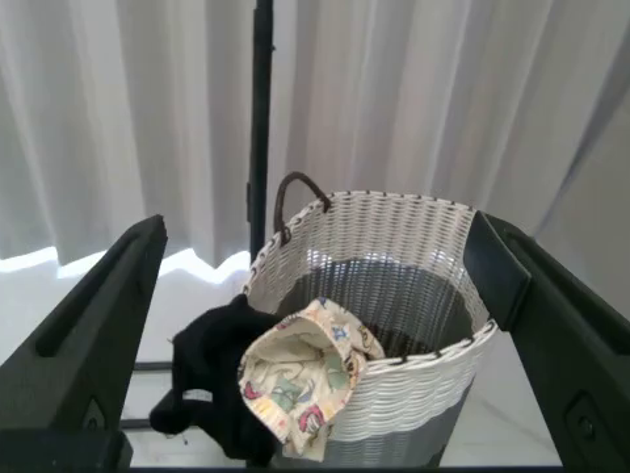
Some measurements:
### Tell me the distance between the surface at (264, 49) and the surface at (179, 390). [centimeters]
approx 42.0cm

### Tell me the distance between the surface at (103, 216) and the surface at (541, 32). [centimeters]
approx 124.8cm

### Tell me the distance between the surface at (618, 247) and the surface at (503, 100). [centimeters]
approx 47.0cm

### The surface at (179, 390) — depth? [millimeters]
Approximately 458mm.

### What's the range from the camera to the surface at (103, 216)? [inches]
The depth is 47.4in.

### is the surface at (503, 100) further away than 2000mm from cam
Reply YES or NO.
NO

